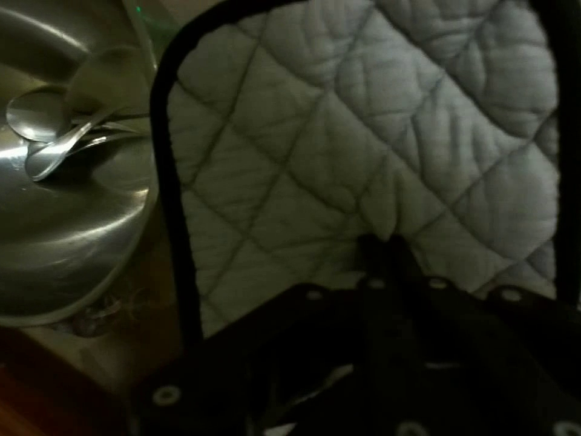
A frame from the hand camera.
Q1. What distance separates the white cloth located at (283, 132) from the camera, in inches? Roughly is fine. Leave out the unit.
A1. 7

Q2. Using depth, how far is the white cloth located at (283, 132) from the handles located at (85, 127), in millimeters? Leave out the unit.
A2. 226

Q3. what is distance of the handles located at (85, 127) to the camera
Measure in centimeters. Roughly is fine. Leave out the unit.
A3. 34

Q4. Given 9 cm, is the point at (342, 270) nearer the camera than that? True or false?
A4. False.

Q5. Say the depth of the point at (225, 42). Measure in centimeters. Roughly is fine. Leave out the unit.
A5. 17

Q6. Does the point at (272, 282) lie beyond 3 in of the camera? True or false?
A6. True.

